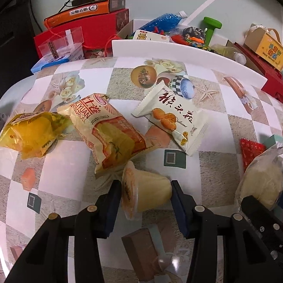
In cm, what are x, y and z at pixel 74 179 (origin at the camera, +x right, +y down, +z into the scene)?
(-7.2, 3.9, 12.6)

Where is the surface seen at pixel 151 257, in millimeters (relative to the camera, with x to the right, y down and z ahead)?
(9, 110, 92)

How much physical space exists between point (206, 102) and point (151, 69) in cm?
10.4

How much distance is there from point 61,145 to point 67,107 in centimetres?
4.8

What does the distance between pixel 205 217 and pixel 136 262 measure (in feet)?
0.281

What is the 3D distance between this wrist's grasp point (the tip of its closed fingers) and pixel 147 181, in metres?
0.034

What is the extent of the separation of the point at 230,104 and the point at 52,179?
0.912 ft

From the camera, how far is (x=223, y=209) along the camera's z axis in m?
0.114

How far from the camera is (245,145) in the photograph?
0.152 meters

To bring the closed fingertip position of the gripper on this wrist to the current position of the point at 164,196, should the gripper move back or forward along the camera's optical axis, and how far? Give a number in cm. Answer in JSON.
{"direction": "back", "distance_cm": 2.7}

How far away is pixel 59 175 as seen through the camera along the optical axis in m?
0.127

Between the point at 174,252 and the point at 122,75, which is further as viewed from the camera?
the point at 122,75

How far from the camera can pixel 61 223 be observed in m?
0.062

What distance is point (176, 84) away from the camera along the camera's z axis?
0.624 feet

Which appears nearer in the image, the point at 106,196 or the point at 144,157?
the point at 106,196

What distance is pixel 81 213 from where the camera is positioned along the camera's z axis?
6.9 centimetres

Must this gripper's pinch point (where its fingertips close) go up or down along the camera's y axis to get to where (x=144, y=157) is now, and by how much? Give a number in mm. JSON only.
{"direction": "up", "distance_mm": 26}

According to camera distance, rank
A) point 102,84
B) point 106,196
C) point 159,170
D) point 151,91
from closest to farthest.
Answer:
point 106,196 < point 159,170 < point 151,91 < point 102,84

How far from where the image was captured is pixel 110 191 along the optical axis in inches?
3.86

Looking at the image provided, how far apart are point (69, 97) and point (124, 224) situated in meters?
0.189

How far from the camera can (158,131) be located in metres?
0.156

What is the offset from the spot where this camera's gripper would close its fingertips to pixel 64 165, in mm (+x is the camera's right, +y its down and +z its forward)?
(-90, -17, 4)

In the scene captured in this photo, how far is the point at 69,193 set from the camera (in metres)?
0.118

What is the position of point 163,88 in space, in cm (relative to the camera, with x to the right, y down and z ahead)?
(2.9, -6.9, 16.4)

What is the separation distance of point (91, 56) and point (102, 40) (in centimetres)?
7.9

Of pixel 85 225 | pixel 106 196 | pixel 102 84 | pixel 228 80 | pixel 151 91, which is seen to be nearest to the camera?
pixel 85 225
